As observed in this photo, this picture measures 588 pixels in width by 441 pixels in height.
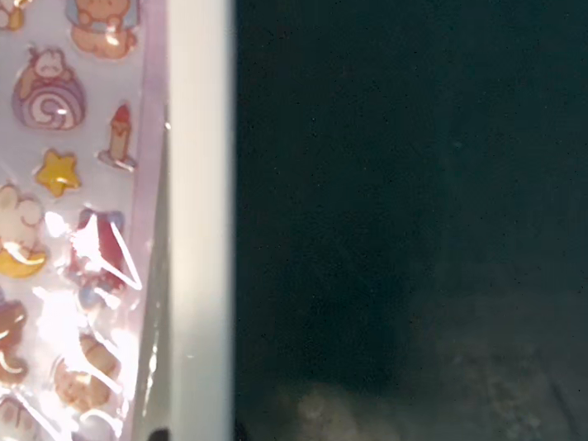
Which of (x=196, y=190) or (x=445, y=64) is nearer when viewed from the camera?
(x=196, y=190)

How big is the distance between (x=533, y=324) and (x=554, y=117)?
4.2 cm

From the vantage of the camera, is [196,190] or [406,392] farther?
[406,392]

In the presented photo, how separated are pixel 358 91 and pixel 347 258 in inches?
1.46

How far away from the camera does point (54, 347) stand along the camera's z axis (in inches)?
4.66

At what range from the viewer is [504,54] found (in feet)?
0.435

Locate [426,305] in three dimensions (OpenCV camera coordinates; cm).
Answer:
(2.8, 1.7, 14.2)

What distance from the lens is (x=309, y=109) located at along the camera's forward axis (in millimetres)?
137

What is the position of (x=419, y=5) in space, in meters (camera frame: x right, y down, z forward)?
(0.027, -0.046, 0.132)

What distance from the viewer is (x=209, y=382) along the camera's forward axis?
6.3 centimetres

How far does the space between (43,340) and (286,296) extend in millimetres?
59

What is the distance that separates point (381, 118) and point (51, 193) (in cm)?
7.7

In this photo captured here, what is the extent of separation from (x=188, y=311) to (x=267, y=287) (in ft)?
0.272

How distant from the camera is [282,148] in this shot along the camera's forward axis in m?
0.138

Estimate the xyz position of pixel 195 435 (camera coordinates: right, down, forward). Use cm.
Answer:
(-1.2, 2.2, 6.4)

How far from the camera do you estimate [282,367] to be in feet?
0.479

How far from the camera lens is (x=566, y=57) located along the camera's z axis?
0.132m

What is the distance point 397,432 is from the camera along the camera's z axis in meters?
0.146

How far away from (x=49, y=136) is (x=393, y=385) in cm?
9.6

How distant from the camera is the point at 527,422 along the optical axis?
0.144 metres
